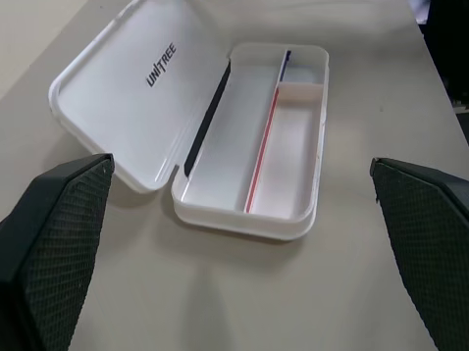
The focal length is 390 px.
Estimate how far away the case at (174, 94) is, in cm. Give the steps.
Physical size ~ 15.5 cm
Opposite edges: (85, 49), (320, 169)
Size in pixels = sqrt((320 - 85)**2 + (169 - 49)**2) = 264 px
Depth = focal length * physical size / size in pixels = 390 * 15.5 / 264 = 22.9 cm
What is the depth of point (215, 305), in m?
0.198
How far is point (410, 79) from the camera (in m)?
0.315
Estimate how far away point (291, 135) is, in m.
0.274
